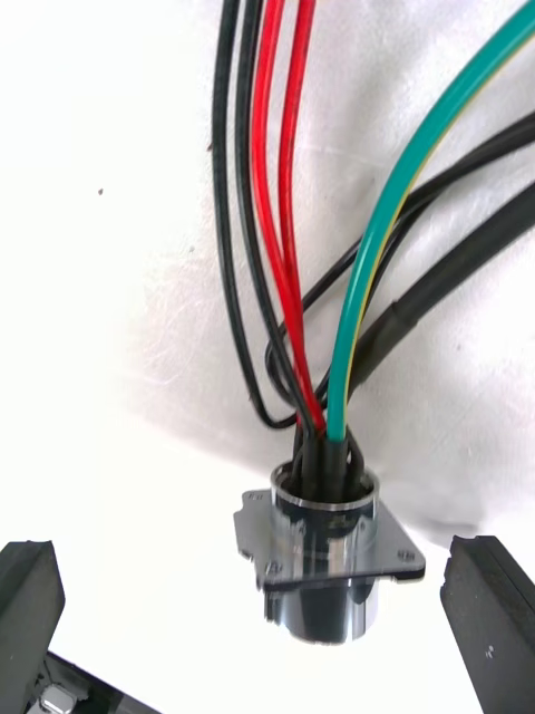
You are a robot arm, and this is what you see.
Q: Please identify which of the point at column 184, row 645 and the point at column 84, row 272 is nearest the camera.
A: the point at column 84, row 272
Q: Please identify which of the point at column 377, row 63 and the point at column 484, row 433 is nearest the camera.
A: the point at column 377, row 63
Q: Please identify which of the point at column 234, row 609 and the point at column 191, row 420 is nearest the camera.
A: the point at column 191, row 420
